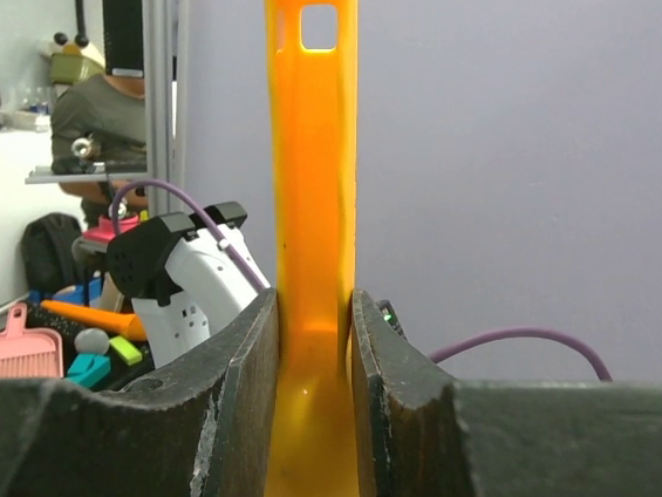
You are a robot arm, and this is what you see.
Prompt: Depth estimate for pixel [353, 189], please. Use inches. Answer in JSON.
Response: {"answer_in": 5.1}

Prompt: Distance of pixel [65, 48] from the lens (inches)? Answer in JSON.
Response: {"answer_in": 102.8}

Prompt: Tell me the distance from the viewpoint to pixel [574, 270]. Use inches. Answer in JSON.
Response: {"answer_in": 24.5}

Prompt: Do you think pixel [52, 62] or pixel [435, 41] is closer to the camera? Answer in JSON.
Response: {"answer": "pixel [435, 41]"}

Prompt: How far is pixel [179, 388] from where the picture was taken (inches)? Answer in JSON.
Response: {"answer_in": 2.9}

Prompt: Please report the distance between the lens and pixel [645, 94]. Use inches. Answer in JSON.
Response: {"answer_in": 21.2}

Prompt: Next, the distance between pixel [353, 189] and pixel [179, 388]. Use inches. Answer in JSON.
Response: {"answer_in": 2.9}

